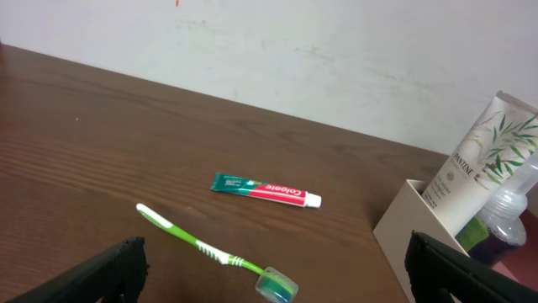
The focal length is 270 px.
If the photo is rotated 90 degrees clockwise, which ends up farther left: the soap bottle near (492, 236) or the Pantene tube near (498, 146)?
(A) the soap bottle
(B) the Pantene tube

A

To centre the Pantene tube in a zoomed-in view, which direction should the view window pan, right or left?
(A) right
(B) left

A

